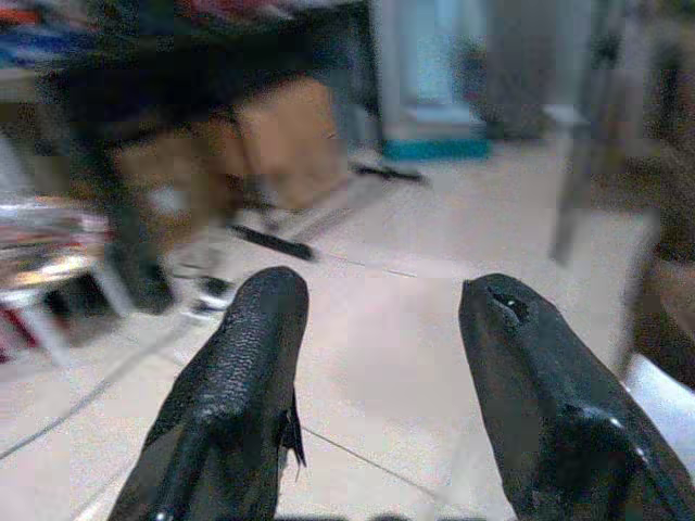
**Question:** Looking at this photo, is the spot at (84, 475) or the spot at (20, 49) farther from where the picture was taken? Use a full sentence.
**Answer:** Of the spot at (84, 475) and the spot at (20, 49), the one with the larger depth is the spot at (20, 49).

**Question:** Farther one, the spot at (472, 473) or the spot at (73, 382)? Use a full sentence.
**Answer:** Of the spot at (472, 473) and the spot at (73, 382), the one sitting further away is the spot at (73, 382).

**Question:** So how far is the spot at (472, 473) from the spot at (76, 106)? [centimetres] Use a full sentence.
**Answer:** The direct distance between the spot at (472, 473) and the spot at (76, 106) works out to 109.0 cm.

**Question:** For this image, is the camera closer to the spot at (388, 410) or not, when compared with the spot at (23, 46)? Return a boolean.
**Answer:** true

